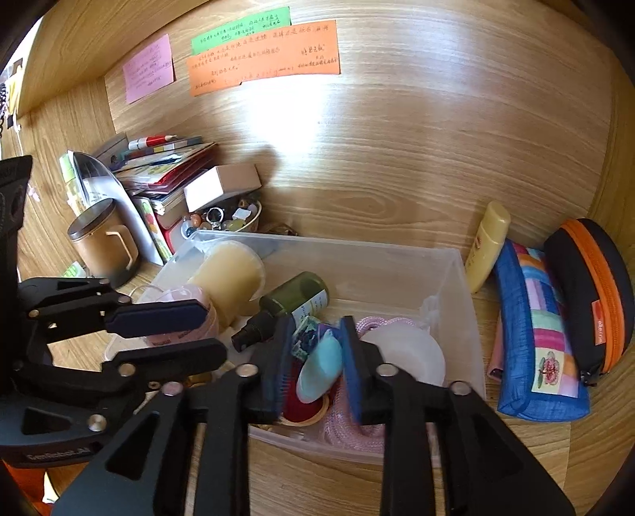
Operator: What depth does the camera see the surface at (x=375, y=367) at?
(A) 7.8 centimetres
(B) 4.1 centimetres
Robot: A
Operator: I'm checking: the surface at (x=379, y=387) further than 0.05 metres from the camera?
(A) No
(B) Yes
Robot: B
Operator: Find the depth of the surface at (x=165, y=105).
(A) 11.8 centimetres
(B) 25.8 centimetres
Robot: B
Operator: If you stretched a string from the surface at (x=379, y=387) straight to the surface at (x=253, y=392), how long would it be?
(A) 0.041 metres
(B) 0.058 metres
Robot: A
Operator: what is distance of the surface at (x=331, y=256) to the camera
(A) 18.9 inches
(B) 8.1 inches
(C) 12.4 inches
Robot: B
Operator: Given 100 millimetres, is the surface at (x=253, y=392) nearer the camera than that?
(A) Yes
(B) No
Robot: A
